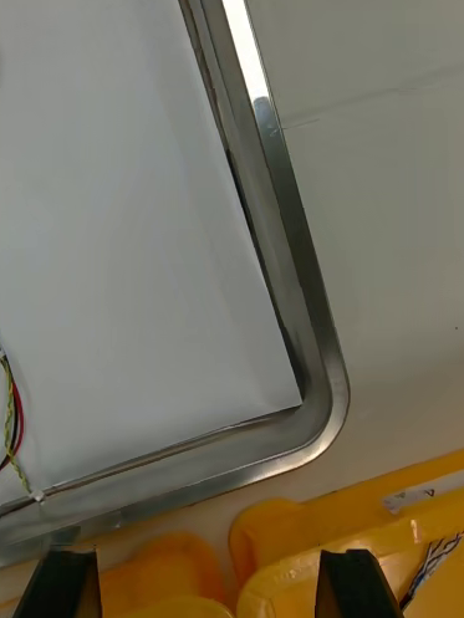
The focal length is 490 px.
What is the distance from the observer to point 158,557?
0.894 feet

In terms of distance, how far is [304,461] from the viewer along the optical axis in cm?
25.7

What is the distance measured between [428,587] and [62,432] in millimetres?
252

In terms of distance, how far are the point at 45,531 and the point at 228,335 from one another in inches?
5.53

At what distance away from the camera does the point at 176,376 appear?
0.271m

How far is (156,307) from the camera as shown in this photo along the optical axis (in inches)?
10.45

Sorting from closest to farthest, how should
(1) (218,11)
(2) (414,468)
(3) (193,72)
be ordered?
(1) (218,11) < (3) (193,72) < (2) (414,468)

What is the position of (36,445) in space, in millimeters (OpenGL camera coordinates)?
(-108, -76, -264)

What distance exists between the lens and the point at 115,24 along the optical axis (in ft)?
0.807

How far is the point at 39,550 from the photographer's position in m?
0.245

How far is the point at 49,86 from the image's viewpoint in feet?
0.801

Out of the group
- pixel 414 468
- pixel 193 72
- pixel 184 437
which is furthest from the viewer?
pixel 414 468

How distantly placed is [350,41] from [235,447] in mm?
226

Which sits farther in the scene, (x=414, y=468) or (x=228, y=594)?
(x=414, y=468)

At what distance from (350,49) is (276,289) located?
5.27 inches

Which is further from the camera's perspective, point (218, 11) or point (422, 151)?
point (422, 151)

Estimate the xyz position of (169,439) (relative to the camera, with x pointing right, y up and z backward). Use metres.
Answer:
(-0.035, -0.074, -0.275)

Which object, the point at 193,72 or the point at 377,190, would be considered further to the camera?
the point at 377,190

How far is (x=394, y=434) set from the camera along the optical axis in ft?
0.985

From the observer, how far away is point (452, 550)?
0.313 metres

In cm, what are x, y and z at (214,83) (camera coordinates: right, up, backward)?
(-0.9, 11.5, -25.4)

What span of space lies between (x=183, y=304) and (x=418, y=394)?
153 millimetres

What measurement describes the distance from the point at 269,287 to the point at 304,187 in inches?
2.29
